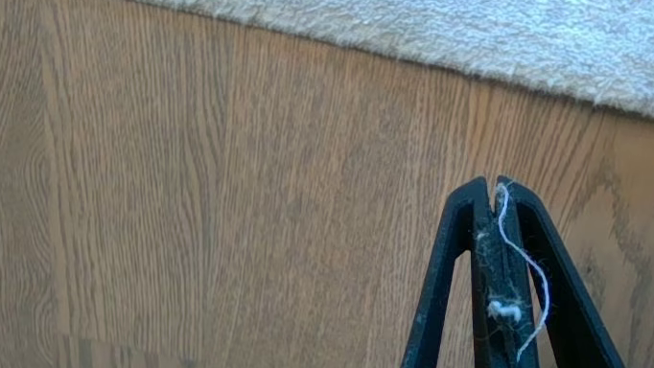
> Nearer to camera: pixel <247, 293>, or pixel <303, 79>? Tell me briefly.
The nearer one is pixel <303, 79>.
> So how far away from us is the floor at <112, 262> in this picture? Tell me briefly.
It's roughly 20.8 inches from the lens.
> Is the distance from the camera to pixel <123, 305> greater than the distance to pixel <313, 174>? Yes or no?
Yes.
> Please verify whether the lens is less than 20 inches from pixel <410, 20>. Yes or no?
Yes.
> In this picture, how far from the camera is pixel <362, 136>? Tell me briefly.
Estimated at 17.7 inches.
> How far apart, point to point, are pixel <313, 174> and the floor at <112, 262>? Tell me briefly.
Just about 7.2 inches.
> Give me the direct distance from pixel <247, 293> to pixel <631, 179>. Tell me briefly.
Straight line: 12.1 inches.
